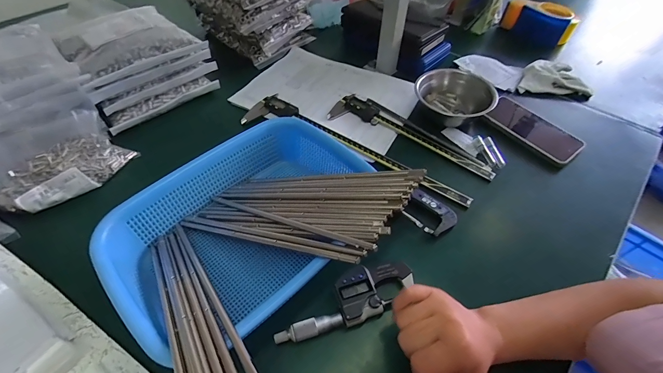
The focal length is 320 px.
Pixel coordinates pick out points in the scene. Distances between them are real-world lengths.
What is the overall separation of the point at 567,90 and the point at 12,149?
0.863 metres

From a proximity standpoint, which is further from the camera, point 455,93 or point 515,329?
point 455,93

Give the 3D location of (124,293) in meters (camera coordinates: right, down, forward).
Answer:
(-0.194, 0.101, 0.301)

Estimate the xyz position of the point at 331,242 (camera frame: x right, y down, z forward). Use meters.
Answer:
(0.000, 0.056, 0.319)

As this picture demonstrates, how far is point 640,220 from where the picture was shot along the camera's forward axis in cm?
123.1

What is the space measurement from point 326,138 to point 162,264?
0.244 metres

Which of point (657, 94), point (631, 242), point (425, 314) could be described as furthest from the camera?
point (631, 242)

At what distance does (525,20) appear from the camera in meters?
0.692

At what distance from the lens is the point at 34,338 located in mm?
334

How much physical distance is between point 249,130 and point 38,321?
1.029 ft

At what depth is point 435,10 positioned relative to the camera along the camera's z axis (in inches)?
27.20

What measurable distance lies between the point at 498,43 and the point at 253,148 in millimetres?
679

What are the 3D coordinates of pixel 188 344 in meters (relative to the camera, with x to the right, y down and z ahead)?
(-0.118, 0.130, 0.264)

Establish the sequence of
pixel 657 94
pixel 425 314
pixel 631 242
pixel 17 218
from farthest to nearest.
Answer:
pixel 631 242 > pixel 657 94 > pixel 17 218 > pixel 425 314

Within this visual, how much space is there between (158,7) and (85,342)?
90.9 centimetres

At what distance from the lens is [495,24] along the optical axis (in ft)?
2.422

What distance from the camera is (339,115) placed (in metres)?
0.553

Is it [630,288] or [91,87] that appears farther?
[91,87]

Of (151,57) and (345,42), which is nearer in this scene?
(151,57)

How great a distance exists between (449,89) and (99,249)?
21.69 inches

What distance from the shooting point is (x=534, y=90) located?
60.2 centimetres

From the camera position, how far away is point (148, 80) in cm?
50.6

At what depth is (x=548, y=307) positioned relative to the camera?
1.009 ft
